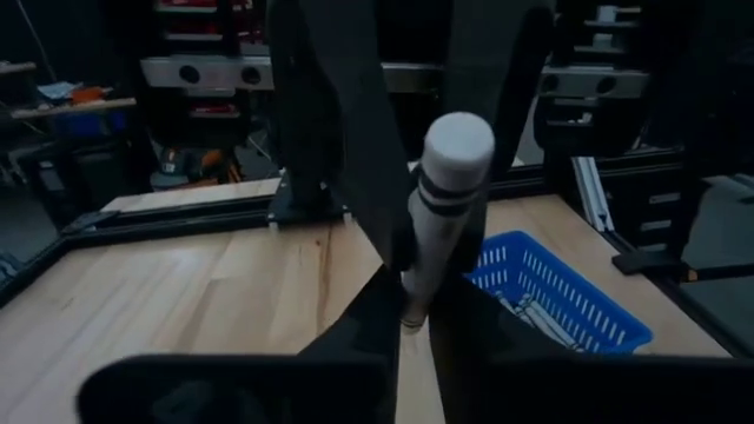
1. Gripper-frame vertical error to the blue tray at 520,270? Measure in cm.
down: 13 centimeters
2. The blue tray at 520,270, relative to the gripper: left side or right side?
right
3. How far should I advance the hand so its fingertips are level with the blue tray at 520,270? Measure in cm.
approximately 24 centimeters
